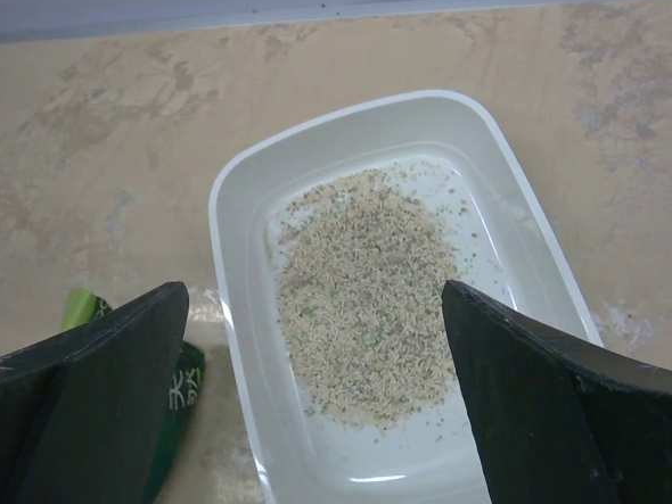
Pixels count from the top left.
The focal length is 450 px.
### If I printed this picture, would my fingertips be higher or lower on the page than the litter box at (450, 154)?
In the picture, the fingertips appear lower than the litter box at (450, 154).

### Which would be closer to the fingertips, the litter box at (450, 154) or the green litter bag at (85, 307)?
The green litter bag, it's closer.

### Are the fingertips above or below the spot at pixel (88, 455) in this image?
In the image, the fingertips are above the spot at pixel (88, 455).

